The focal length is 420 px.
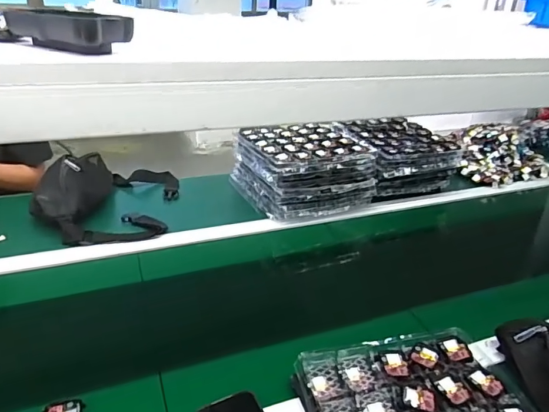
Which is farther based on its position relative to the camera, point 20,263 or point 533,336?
point 20,263

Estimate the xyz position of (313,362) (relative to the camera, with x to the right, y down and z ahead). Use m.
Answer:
(0.052, 0.207, 0.568)

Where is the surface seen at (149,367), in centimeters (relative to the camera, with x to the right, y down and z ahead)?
(-24.1, 31.2, 82.5)

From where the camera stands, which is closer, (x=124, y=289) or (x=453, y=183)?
(x=124, y=289)

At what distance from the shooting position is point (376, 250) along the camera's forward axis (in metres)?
1.156

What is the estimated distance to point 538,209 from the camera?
1.264m

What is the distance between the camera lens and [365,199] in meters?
1.035

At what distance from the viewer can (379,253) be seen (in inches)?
45.48

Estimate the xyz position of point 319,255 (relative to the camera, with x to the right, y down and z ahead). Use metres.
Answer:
(0.119, 0.129, 1.127)

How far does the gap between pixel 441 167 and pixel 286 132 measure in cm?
41.1

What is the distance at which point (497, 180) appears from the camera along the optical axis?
46.89 inches

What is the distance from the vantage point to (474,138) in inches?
50.82

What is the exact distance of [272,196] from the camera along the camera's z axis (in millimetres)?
934

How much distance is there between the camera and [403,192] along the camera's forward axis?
110.7 centimetres

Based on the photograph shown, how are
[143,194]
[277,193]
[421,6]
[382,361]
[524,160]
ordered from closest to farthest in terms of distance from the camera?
[382,361]
[421,6]
[277,193]
[143,194]
[524,160]

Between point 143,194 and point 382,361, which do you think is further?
point 143,194

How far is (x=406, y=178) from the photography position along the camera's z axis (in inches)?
42.38

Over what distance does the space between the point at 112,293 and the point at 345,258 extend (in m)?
0.572

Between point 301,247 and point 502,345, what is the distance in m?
0.474

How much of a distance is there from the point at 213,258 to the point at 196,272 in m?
0.064

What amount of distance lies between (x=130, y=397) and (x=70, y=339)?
0.322 m

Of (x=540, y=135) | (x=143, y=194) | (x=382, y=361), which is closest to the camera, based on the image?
(x=382, y=361)

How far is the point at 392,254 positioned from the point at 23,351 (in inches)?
34.66
